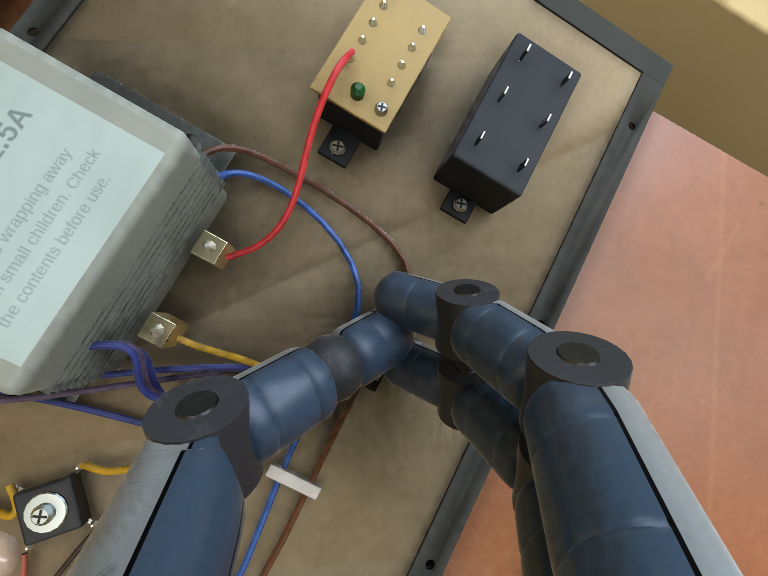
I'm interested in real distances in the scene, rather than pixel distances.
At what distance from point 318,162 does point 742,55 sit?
262 millimetres

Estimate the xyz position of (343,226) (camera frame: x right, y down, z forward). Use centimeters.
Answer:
(-1.4, -2.1, 13.9)

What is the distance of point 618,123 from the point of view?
6.31 inches

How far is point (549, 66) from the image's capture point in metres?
0.133

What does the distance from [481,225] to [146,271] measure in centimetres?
10.8

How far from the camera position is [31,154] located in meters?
0.083

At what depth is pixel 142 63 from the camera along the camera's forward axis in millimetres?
132

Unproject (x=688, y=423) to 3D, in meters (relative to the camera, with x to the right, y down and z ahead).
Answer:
(0.130, 0.058, 0.172)

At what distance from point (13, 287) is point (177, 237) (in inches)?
1.47

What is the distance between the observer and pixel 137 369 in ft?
0.340

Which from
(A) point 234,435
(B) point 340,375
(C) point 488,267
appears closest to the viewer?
(A) point 234,435

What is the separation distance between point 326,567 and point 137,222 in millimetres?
117

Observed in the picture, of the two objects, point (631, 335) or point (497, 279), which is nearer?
point (497, 279)

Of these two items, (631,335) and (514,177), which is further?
(631,335)

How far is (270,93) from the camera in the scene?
13.9cm

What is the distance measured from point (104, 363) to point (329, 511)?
0.081m

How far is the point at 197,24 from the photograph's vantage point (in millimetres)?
137

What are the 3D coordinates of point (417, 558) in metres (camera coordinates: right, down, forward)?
(0.011, 0.089, 0.132)

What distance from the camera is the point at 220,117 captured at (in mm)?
135

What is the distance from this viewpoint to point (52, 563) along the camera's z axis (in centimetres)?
11.6

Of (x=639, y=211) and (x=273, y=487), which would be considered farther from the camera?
(x=639, y=211)

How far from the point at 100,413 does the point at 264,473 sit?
0.169 ft

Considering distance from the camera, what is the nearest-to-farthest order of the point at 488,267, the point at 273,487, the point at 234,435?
the point at 234,435 < the point at 273,487 < the point at 488,267
